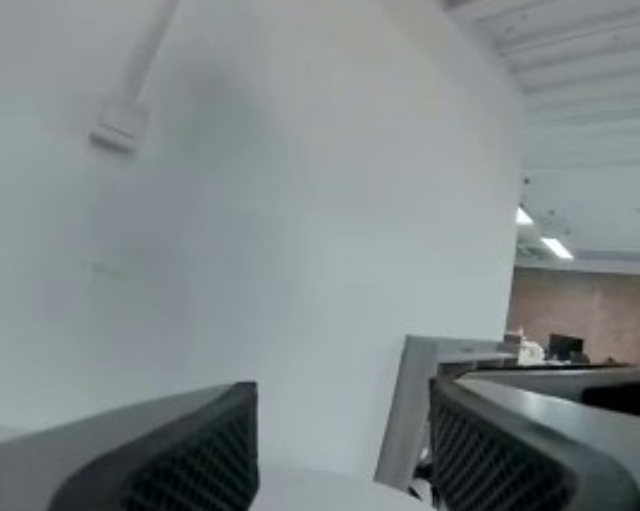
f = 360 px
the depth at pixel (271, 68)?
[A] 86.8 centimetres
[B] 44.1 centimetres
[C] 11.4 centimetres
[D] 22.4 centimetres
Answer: [A]
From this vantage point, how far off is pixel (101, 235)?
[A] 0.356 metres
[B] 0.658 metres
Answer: [B]
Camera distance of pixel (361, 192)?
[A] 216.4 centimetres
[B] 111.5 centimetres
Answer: [B]
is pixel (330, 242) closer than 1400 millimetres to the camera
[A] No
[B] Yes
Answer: [B]
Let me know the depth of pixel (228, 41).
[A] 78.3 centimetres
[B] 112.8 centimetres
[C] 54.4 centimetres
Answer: [A]
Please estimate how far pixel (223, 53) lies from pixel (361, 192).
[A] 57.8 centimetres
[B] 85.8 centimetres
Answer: [A]
